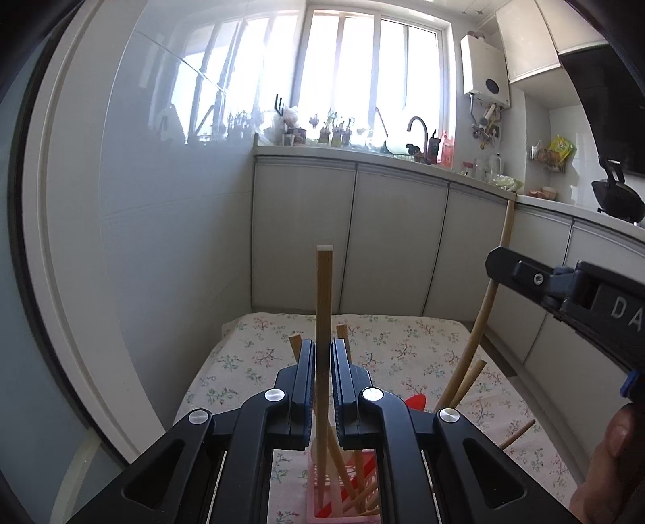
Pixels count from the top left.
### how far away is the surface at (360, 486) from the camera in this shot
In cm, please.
Roughly 17.3cm.

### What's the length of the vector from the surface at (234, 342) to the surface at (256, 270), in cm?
About 62.2cm, straight-line.

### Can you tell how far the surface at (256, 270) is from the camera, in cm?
105.7cm.

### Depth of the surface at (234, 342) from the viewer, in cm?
That's 47.1cm.

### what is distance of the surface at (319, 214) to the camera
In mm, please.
963mm or so.

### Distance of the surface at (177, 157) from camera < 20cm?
No.

